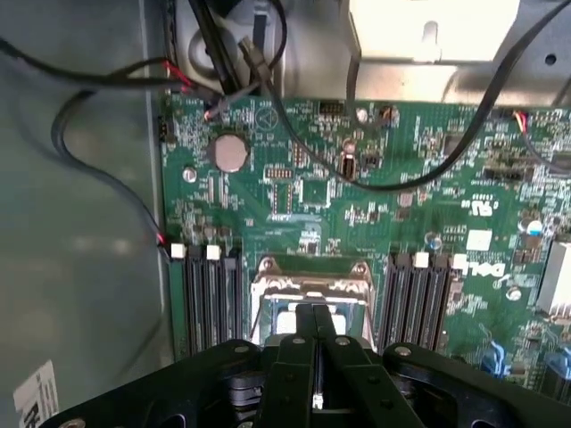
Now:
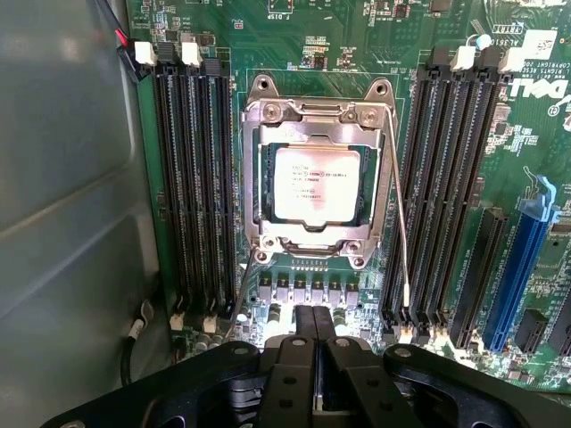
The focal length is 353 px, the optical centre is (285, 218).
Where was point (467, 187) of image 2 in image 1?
[433, 340]
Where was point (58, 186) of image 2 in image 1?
[114, 374]
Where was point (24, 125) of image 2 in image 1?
[98, 344]
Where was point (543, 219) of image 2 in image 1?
[497, 372]
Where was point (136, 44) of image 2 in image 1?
[172, 245]
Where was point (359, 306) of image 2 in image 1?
out of view
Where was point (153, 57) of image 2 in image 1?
[183, 252]
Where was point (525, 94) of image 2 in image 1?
[473, 273]
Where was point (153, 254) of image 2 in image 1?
hidden
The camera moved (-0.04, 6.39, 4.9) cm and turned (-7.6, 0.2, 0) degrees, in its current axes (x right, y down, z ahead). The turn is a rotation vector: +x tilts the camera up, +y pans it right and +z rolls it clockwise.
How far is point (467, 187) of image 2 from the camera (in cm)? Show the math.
Same point in image 1: (433, 340)
Lens distortion: small
With the camera's turn undone = (433, 340) rotated by (7.6, -0.2, 0) degrees = (426, 289)
Parallax in y = 289 - 187 = 102 px
Pixels from centre = 289 - 218 = 71 px
Depth = (focal length × move down - pixels from centre × move ahead) / parallax = (353 × 6.39 - 71 × 4.9) / 102 = (2255.67 - 347.9) / 102 = 1907.77 / 102 = 18.7 cm
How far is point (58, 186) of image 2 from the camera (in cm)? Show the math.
Same point in image 1: (114, 374)
Lens distortion: small
With the camera's turn undone = (114, 374) rotated by (7.6, -0.2, 0) degrees = (121, 321)
Parallax in y = 321 - 186 = 135 px
Pixels from centre = 321 - 218 = 103 px
Depth = (focal length × move down - pixels from centre × move ahead) / parallax = (353 × 6.39 - 103 × 4.9) / 135 = (2255.67 - 504.7) / 135 = 1750.97 / 135 = 13.0 cm
